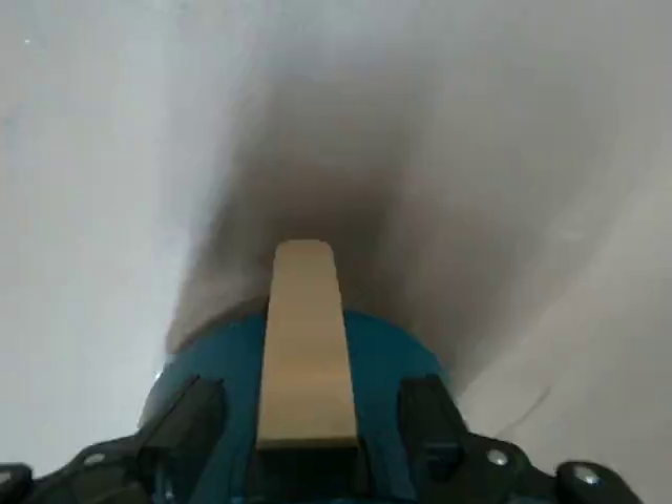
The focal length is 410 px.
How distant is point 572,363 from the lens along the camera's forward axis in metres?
0.330

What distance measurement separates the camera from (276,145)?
21.9 centimetres

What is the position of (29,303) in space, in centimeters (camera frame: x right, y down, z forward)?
(-19.8, 3.0, 25.7)

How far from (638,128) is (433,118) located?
0.122 meters

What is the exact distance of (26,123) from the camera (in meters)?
0.202

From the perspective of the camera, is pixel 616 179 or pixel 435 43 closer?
pixel 435 43

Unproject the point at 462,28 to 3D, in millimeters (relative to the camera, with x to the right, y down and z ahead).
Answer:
(60, -111, 196)

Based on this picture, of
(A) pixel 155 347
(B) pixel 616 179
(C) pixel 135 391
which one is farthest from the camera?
(C) pixel 135 391

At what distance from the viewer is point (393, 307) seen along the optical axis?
0.284 m

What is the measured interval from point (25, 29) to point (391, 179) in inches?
7.40

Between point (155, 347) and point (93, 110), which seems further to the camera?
point (155, 347)

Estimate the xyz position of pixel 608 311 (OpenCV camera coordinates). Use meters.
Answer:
(0.203, 0.041, 0.303)

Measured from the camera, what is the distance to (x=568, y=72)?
8.32 inches

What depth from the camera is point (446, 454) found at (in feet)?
0.324

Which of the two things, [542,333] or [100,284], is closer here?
[100,284]

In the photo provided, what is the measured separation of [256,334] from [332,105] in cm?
13.6

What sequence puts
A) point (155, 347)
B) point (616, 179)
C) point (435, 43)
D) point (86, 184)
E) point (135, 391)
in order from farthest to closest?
point (135, 391) → point (155, 347) → point (616, 179) → point (86, 184) → point (435, 43)

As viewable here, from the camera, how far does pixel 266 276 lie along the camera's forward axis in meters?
0.262

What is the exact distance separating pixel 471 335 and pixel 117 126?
0.267m

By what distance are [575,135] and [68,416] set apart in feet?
1.326

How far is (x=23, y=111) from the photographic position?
0.199 m

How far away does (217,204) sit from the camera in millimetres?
233

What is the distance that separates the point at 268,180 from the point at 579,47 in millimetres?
176
